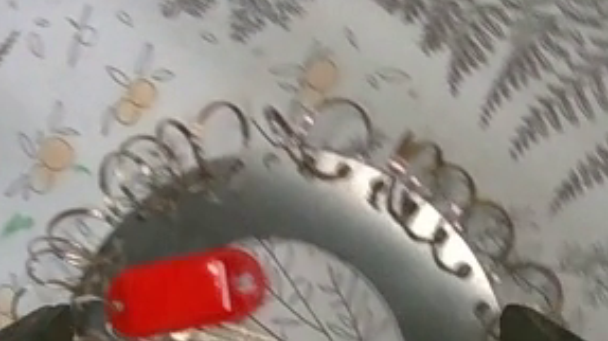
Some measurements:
> What gripper opening do I need for the red-tagged key at (208,289)?
2.1 cm
> Quick question, how long is the red-tagged key at (208,289)?
5.0 cm
